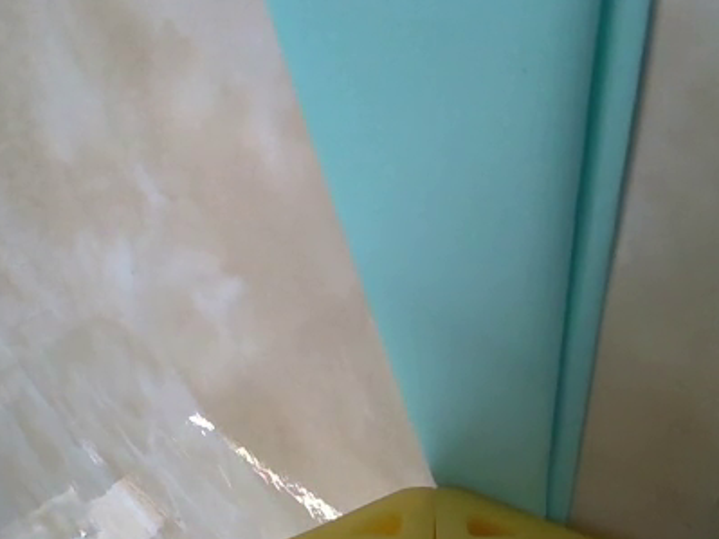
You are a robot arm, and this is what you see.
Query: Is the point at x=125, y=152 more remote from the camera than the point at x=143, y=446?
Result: No
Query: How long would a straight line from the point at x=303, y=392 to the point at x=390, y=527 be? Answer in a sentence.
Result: In the real scene, the point at x=303, y=392 and the point at x=390, y=527 are separated by 2.9 centimetres, point to point.
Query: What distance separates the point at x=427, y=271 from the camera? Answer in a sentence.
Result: The camera sees the point at x=427, y=271 at a depth of 7.8 centimetres.
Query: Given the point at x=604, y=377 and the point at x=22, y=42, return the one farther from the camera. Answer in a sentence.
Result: Of the point at x=604, y=377 and the point at x=22, y=42, the more distant from the viewpoint is the point at x=22, y=42.
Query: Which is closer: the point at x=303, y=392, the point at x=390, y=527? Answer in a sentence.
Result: In this photo, of the point at x=303, y=392 and the point at x=390, y=527, the one closer to the camera is the point at x=390, y=527.
